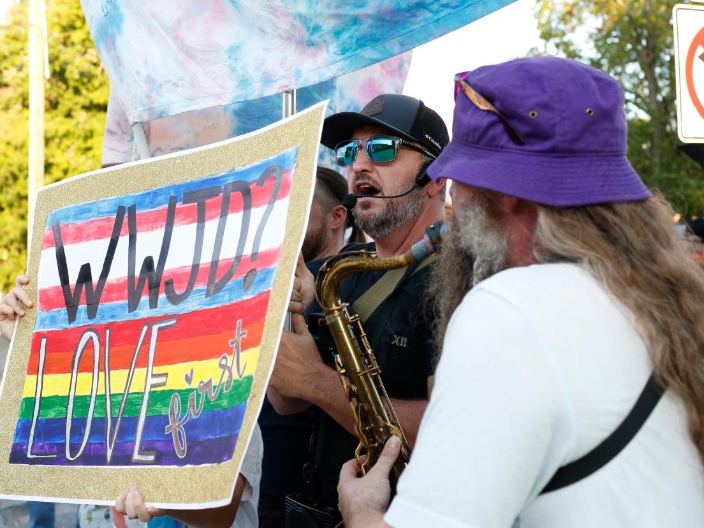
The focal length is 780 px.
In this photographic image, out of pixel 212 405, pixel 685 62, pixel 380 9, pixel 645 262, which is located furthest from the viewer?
pixel 685 62

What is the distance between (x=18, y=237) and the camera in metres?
19.3

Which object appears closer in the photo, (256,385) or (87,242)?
(256,385)

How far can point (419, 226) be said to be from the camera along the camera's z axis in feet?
8.69

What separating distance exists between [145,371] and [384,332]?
29.2 inches

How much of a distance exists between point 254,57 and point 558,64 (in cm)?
148

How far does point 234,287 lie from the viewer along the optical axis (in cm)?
163

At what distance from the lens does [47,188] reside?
2.25 metres

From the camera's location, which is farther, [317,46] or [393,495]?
[317,46]

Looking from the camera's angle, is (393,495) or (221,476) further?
(393,495)

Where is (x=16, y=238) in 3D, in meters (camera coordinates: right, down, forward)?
(-8.24, -0.63, 19.23)

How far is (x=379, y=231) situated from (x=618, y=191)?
1331 mm

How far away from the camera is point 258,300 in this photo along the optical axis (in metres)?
1.55

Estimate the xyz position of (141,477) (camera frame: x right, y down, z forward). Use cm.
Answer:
(-44, 45, 164)

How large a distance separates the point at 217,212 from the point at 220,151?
0.15 m

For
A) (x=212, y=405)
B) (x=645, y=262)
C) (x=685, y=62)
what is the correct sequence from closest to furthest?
(x=645, y=262), (x=212, y=405), (x=685, y=62)

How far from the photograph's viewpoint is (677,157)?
62.2 ft

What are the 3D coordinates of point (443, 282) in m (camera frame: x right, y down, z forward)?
(0.19, 0.04, 1.62)

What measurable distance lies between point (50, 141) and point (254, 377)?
59.7 ft

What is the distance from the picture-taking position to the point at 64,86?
60.0 ft

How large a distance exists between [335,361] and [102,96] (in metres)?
17.5

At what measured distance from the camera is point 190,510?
196 cm

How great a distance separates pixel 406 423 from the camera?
2073 millimetres
